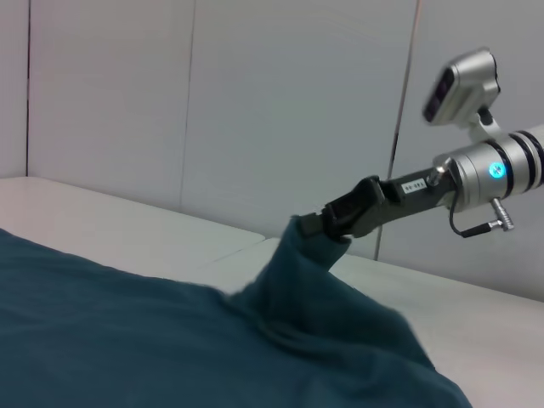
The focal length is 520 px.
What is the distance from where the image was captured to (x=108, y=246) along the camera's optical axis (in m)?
0.747

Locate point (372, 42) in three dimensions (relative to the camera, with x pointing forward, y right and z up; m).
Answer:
(0.799, 0.163, 0.253)

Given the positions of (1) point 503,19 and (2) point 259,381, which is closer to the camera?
(2) point 259,381

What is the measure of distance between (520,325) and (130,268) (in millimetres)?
492

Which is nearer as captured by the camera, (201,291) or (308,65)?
(201,291)

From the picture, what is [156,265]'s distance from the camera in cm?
69.1

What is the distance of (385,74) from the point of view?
797 mm

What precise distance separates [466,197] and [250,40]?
52.2cm

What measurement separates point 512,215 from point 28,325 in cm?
63.3

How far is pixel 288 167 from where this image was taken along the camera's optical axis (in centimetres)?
89.5

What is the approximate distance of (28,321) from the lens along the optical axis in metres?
0.499

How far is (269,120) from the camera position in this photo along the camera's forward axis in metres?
0.899

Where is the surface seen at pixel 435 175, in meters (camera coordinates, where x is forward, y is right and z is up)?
(0.514, 0.167, 0.032)

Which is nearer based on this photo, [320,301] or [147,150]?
[320,301]

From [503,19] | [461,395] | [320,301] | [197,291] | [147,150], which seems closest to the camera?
[461,395]

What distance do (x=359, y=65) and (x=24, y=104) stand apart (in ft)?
2.358

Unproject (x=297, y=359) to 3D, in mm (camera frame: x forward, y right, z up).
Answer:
(467, 27, -136)

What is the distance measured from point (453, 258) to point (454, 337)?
0.749ft

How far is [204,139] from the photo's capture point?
96.1cm

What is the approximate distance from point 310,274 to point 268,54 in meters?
0.485

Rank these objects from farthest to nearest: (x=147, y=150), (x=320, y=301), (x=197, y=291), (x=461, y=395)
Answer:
(x=147, y=150), (x=197, y=291), (x=320, y=301), (x=461, y=395)

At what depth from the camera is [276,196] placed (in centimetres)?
91.3

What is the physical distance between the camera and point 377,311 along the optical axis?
0.512 meters
